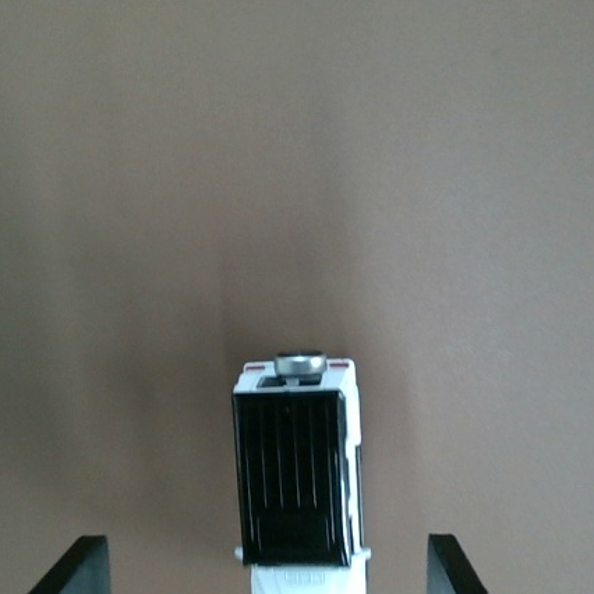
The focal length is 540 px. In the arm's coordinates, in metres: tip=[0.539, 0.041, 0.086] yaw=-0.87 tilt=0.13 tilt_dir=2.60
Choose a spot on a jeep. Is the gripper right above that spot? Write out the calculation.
Jeep: pixel (296, 473)
Going straight down, the gripper lands at: (288, 491)
Offset right in the picture ≈ 0.004 m
Offset up in the picture ≈ 0.007 m
Picture right, in the arm's axes = (cos(yaw), sin(yaw)) = (cos(-0.87), sin(-0.87)) = (0.645, -0.764)
Picture up, in the arm's axes = (-sin(yaw), cos(yaw)) = (0.764, 0.645)
Move = offset right · picture right + offset up · picture up = 0.004 · (0.645, -0.764) + 0.007 · (0.764, 0.645) = (0.008, 0.001) m
Target = tip + move = (0.539, 0.041) + (0.008, 0.001) = (0.547, 0.042) m
Length of the move = √(0.008² + 0.001²) = 0.008 m
Lined up (within 0.02 m)? 0.008 < 0.02, so yes
